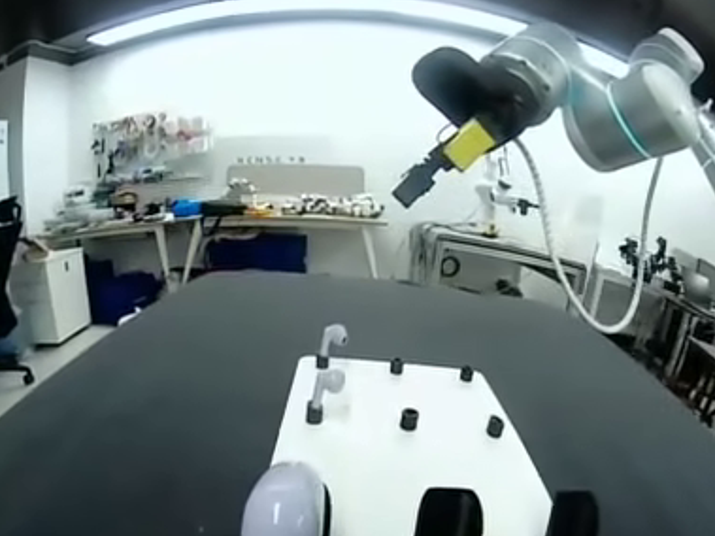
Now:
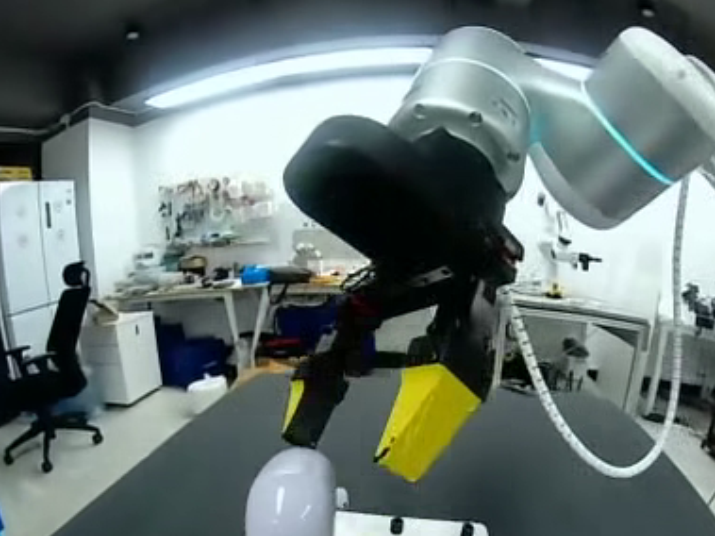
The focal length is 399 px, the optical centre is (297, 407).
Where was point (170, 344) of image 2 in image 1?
[99, 281]
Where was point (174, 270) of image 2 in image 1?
[104, 207]
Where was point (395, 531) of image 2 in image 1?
[395, 371]
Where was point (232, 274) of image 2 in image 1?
[164, 209]
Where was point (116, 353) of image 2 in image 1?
[45, 291]
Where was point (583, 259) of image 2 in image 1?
[522, 204]
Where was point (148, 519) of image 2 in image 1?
[118, 381]
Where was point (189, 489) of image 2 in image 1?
[160, 354]
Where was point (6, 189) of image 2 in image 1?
out of view
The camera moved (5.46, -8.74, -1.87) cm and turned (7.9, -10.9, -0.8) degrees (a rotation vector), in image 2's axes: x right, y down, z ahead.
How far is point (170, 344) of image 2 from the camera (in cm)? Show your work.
In image 1: (99, 281)
Lens distortion: too large to triangulate
Estimated depth ≈ 302.9 cm
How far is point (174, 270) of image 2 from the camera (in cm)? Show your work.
In image 1: (104, 207)
Lens distortion: too large to triangulate
Estimated depth ≈ 322.5 cm
